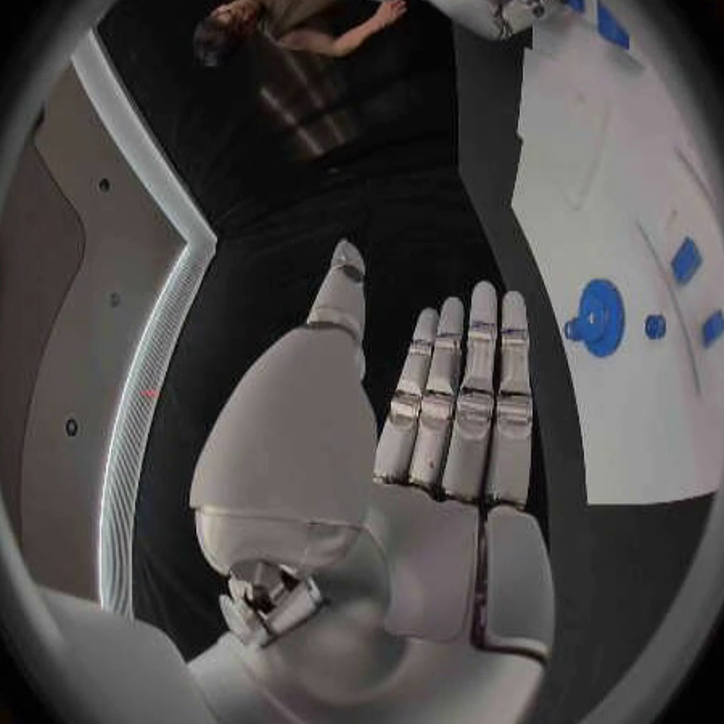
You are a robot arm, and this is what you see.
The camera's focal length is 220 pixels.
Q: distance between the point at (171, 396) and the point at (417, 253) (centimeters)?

154.0 cm.

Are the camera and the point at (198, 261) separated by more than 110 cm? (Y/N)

Y.

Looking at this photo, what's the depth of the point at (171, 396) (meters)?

1.064 m.

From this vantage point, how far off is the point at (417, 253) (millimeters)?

797 mm.

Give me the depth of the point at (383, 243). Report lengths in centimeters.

86.7 cm.

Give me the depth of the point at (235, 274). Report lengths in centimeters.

120.3 cm.

